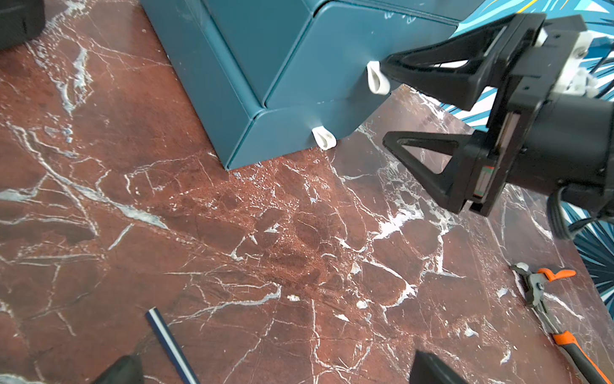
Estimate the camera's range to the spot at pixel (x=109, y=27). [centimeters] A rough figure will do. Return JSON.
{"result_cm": 25}
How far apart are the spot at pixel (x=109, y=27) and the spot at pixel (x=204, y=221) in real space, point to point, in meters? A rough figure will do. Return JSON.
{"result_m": 0.19}
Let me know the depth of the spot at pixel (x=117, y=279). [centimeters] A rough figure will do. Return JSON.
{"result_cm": 16}
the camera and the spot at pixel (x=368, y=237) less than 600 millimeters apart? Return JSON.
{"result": true}
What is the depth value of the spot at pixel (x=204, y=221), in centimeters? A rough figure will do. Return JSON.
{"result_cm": 21}
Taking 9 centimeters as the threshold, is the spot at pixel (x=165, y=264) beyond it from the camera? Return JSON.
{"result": true}
